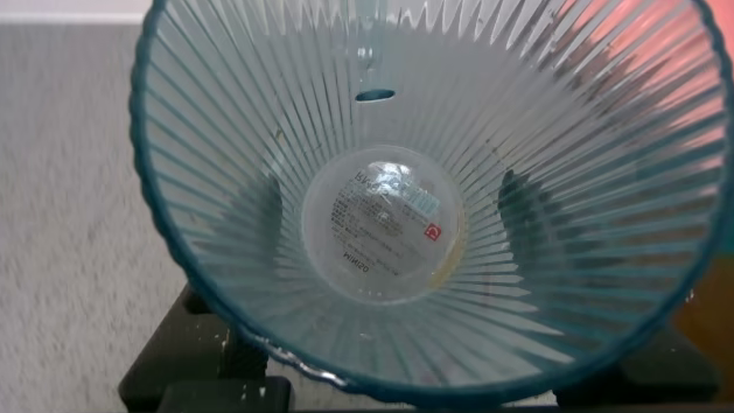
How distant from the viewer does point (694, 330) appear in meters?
0.26

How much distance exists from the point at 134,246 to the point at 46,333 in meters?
0.10

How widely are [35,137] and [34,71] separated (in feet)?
0.35

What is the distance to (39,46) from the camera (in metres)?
0.47

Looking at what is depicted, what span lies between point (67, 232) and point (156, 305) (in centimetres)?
12.7

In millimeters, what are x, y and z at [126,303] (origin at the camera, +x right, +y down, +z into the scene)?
(-203, 82, 312)

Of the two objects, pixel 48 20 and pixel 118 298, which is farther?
pixel 48 20

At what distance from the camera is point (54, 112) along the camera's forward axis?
0.41 meters

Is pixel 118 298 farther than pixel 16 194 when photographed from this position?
No

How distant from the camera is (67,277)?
1.071ft

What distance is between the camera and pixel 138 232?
33.9cm

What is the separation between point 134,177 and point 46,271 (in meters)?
0.11

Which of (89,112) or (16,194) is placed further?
(89,112)

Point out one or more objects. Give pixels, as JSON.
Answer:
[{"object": "cup", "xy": [390, 219]}]

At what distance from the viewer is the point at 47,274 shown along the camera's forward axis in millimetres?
329

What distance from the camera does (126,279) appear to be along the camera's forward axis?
321 mm

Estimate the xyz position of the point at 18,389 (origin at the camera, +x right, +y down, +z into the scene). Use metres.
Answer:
(-0.275, 0.144, 0.289)

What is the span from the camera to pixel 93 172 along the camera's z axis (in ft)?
1.22
